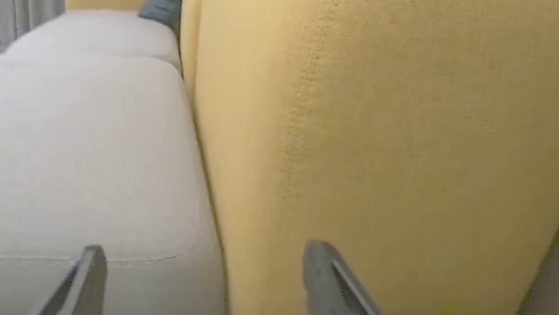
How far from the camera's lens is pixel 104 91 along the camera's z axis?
101.7cm

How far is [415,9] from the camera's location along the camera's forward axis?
0.418 metres

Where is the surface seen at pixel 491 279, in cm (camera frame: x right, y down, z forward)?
(21.3, 12.6, 52.6)

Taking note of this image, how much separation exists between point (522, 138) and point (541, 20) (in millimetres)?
95

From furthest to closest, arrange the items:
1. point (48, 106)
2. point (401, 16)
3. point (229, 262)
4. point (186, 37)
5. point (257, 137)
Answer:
point (186, 37)
point (48, 106)
point (229, 262)
point (257, 137)
point (401, 16)

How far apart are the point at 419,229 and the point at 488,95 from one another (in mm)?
130

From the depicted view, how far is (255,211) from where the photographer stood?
0.503 metres

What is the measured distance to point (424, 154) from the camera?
0.453m

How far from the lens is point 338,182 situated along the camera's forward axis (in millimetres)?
452

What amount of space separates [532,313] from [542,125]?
9.19 inches

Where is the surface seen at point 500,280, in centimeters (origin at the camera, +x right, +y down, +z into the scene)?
(22.3, 12.7, 52.9)

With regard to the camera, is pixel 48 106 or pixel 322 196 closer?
pixel 322 196

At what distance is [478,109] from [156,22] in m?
1.979

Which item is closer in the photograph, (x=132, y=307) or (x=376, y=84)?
(x=376, y=84)

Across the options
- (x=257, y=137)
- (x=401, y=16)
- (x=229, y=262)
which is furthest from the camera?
(x=229, y=262)

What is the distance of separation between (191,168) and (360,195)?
0.359 meters

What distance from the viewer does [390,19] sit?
0.418 m

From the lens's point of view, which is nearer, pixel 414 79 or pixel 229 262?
pixel 414 79

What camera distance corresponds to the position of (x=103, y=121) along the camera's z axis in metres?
0.828

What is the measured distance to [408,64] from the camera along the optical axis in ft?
1.396

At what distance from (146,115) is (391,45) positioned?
1.966ft

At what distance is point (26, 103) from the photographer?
855 millimetres

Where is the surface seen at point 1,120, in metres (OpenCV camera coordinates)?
(-0.451, -0.065, 0.752)
